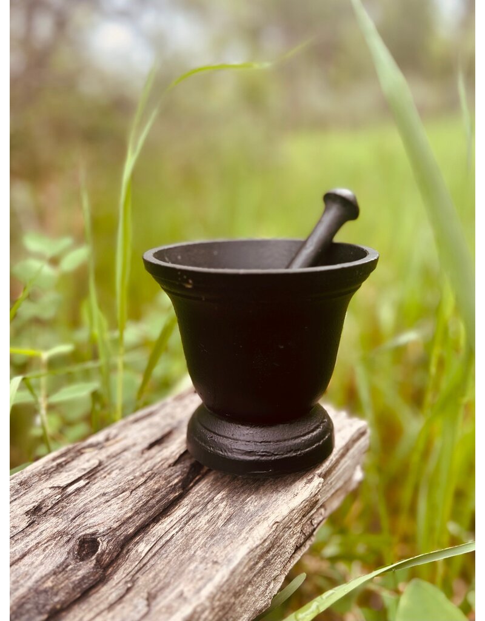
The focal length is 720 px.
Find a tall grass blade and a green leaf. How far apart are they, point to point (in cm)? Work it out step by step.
Tall grass blade: pixel (127, 204), depth ≈ 35.0 cm
Green leaf: pixel (157, 352), depth ≈ 36.1 cm
Gap in the image plane ≈ 7.3 cm
Depth gap = 36.1 - 35.0 = 1.1 cm
Distance = sqrt(gap in the image plane^2 + depth gap^2) = sqrt(7.3^2 + 1.1^2) = 7.4 cm
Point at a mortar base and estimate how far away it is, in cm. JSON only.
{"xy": [260, 443], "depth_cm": 30.7}
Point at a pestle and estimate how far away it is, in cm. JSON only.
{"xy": [326, 227], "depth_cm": 33.6}
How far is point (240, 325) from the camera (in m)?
0.293
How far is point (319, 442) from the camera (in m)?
0.319
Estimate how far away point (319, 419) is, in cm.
32.6
